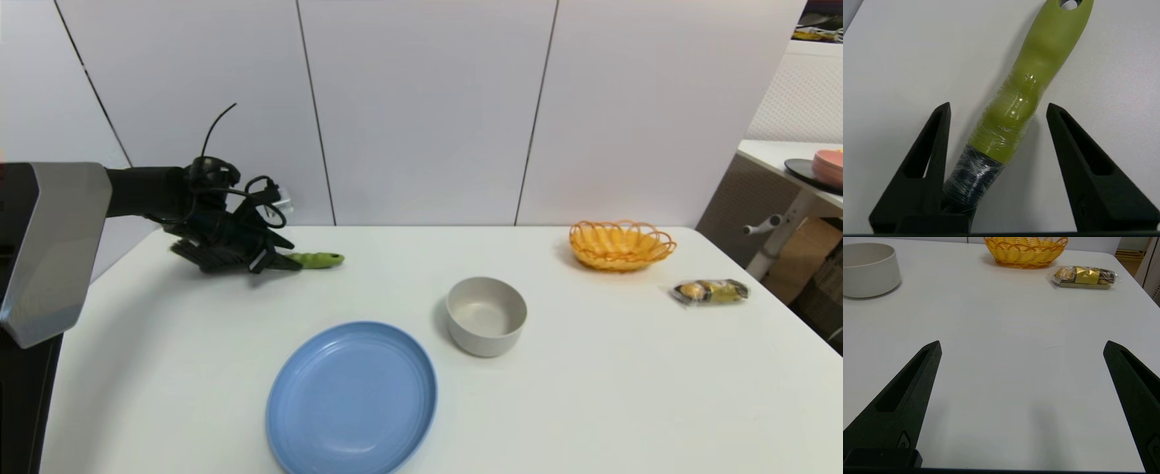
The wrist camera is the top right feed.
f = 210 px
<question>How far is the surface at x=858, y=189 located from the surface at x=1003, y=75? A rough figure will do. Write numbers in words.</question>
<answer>one hundred forty-two millimetres</answer>
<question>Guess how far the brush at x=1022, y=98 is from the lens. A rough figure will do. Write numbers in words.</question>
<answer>one hundred twenty-five millimetres</answer>
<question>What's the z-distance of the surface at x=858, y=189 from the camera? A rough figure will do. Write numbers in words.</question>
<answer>one hundred fifty-seven millimetres</answer>
